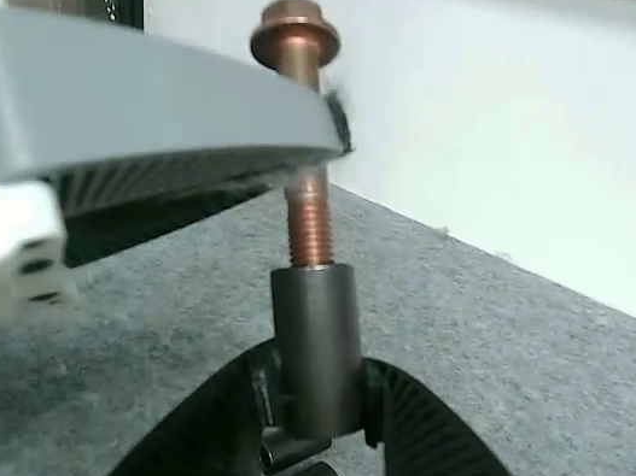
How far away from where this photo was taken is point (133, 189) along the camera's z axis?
88 mm

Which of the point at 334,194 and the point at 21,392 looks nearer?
the point at 21,392

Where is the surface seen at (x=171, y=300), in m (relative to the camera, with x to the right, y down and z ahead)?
(-0.096, 0.042, 0.365)

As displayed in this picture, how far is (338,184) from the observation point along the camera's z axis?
58.3 cm

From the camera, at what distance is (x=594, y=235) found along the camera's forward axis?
1.415 ft

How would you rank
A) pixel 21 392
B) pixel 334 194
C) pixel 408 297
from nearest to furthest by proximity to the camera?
pixel 21 392 → pixel 408 297 → pixel 334 194

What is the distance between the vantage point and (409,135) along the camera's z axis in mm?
511

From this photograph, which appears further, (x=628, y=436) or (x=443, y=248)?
(x=443, y=248)

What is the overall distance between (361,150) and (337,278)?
0.45 m

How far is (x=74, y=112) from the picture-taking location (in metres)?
0.07

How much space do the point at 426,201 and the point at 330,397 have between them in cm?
43.1

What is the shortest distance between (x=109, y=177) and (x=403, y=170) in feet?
1.52

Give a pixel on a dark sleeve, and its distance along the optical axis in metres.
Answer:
(318, 341), 0.107 metres

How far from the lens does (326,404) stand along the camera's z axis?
0.11 meters

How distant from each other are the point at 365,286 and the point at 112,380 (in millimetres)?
192

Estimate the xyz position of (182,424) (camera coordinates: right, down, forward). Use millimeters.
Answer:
(-23, 32, 93)

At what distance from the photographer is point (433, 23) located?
46.6 cm

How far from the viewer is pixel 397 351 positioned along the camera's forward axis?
34.8cm
